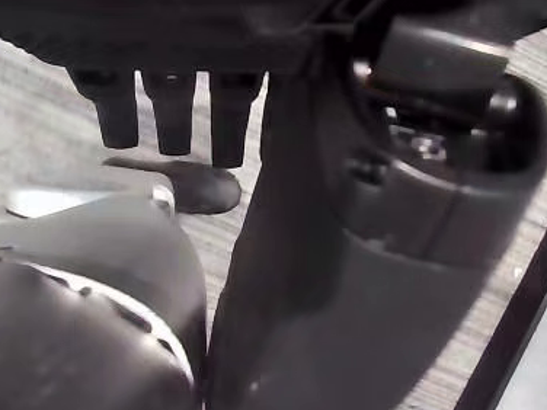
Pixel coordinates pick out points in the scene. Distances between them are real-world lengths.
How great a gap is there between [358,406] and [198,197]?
1.802 ft

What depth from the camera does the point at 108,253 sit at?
0.120 m

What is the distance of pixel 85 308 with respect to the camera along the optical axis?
9.1cm

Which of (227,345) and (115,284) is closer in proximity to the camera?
(227,345)

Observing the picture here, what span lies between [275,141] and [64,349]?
5.4 cm

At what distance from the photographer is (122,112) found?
0.487 ft

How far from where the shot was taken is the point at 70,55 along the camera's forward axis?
0.230ft

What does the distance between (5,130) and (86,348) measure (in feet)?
1.971

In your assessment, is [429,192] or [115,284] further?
[115,284]

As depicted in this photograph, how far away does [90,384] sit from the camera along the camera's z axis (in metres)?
0.077

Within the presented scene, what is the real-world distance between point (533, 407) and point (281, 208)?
0.739m

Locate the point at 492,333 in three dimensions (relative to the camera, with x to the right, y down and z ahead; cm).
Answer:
(31.8, 18.7, 68.7)

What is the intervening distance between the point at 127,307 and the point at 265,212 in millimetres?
48

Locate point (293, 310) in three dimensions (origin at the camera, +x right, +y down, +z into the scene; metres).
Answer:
(0.003, 0.015, 0.065)

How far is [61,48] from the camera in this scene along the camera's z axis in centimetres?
6.7

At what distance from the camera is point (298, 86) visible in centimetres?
6.4

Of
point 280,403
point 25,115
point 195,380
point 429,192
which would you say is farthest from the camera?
point 25,115

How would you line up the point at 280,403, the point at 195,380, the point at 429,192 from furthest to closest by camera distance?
the point at 195,380 → the point at 280,403 → the point at 429,192

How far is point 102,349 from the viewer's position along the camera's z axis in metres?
0.085

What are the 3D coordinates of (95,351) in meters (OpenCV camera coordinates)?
(-0.034, 0.028, 0.083)

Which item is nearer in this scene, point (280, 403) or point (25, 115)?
point (280, 403)

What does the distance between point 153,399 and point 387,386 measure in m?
0.045

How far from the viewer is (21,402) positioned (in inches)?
2.56
